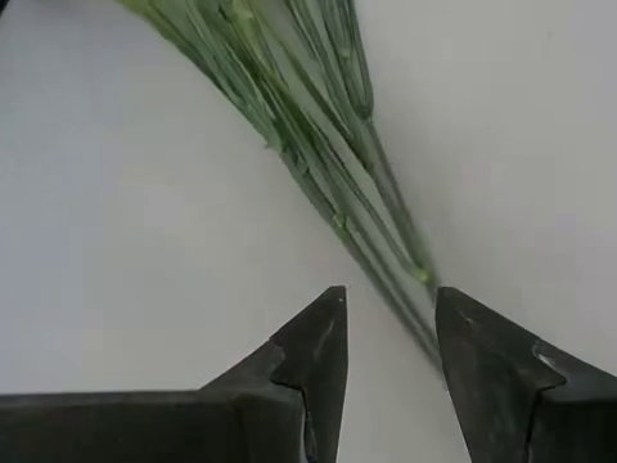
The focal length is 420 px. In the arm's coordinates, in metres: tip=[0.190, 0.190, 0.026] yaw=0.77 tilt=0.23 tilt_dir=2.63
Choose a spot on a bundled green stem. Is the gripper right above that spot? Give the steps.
Bundled green stem: at (314, 124)
Going straight down, the gripper lands at: (390, 280)
Error right in the picture ≈ -0.024 m
Error up in the picture ≈ 0.051 m
Picture right, in the arm's axes = (cos(yaw), sin(yaw)) = (cos(0.77), sin(0.77)) = (0.718, 0.696)
Picture up, in the arm's axes = (-sin(yaw), cos(yaw)) = (-0.696, 0.718)
Move = error right * picture right + error up * picture up = -0.024 * (0.718, 0.696) + 0.051 * (-0.696, 0.718) = (-0.053, 0.020) m
Target = tip + move = (0.190, 0.190) + (-0.053, 0.020) = (0.137, 0.210) m
Length of the move = sqrt((-0.053)^2 + 0.020^2) = 0.057 m
Lined up (within 0.02 m)? 0.057 >= 0.02, so no
